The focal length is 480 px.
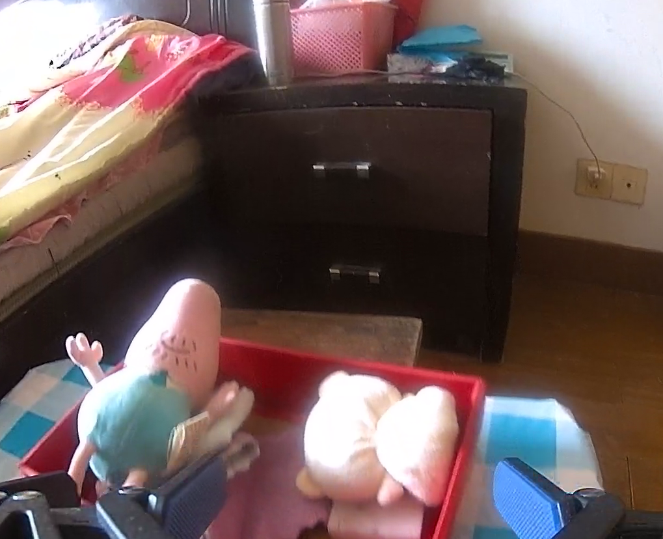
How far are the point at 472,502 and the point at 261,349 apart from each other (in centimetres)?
19.3

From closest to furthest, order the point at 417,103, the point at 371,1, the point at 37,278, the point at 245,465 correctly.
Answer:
the point at 245,465
the point at 37,278
the point at 417,103
the point at 371,1

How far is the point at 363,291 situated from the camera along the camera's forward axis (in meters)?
0.851

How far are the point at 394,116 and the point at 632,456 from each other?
625mm

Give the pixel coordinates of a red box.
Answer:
[447, 485]

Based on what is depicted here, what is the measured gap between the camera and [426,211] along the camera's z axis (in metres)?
0.735

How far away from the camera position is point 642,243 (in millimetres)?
982

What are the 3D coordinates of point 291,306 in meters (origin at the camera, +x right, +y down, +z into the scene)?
(-0.077, 0.069, 0.922)

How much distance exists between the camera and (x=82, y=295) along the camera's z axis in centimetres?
60.6

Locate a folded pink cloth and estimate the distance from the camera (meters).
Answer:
[376,527], 0.263 meters

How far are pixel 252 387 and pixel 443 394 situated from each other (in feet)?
0.559

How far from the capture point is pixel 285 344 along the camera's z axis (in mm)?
517

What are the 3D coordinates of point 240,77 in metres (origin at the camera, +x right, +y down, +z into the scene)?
(-0.174, -0.370, 0.863)

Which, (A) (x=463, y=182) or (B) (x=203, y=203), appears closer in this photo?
(A) (x=463, y=182)

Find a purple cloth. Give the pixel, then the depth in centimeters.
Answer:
(265,504), 28.4 centimeters

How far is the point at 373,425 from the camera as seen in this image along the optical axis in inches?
10.88

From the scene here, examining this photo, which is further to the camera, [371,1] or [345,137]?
[371,1]

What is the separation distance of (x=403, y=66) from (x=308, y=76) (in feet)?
0.578

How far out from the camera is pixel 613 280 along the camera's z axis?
3.369 ft

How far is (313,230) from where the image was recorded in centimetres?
83.0

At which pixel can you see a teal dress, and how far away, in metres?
[142, 413], 0.266 metres
